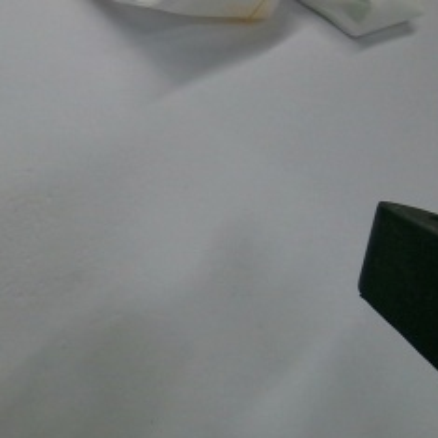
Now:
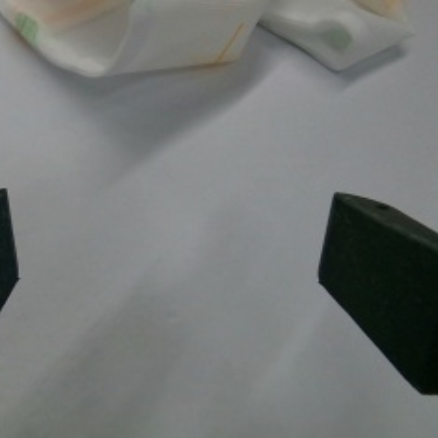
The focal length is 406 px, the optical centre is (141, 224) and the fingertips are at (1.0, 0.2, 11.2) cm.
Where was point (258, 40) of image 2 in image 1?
[286, 6]
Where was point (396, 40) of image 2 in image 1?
[407, 16]
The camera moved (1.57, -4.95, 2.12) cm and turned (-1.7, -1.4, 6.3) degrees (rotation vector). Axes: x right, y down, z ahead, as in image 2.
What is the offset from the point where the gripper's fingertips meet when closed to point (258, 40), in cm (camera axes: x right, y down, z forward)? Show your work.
In image 1: (286, 6)
Lens distortion: small
With the camera's turn undone = (286, 6) rotated by (1.7, 1.4, -6.3) degrees = (274, -27)
Parallax in y = -27 - 40 = -67 px
Pixels from centre = -27 - 224 = -251 px
Depth = (focal length * move down - pixels from centre * move ahead) / parallax = (406 * (-4.95) - (-251) * 2.12) / (-67) = (-2009.7 - (-532.12)) / (-67) = -1477.58 / (-67) = 22.1 cm
Right of the camera = (x - centre x) * depth / focal length = (258 - 141) * 22.1 / 406 = 6.4 cm
Down from the camera = (y - centre y) * depth / focal length = (40 - 224) * 22.1 / 406 = -10.0 cm
From the fingertips = (right, down, depth) - fingertips = (6.4, -10.0, 22.1) - (1.0, 0.2, 11.2) = (5.4, -10.2, 10.9) cm
Between the fingers? no
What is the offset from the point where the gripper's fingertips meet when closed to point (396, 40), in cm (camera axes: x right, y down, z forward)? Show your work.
In image 1: (407, 16)
Lens distortion: small
With the camera's turn undone = (407, 16) rotated by (1.7, 1.4, -6.3) degrees = (400, -33)
Parallax in y = -33 - 40 = -73 px
Pixels from centre = -33 - 224 = -257 px
Depth = (focal length * move down - pixels from centre * move ahead) / parallax = (406 * (-4.95) - (-257) * 2.12) / (-73) = (-2009.7 - (-544.84)) / (-73) = -1464.86 / (-73) = 20.1 cm
Right of the camera: about 12.8 cm
Down from the camera: about -9.2 cm
From the fingertips = (right, down, depth) - fingertips = (12.8, -9.2, 20.1) - (1.0, 0.2, 11.2) = (11.8, -9.4, 8.9) cm
Between the fingers? no
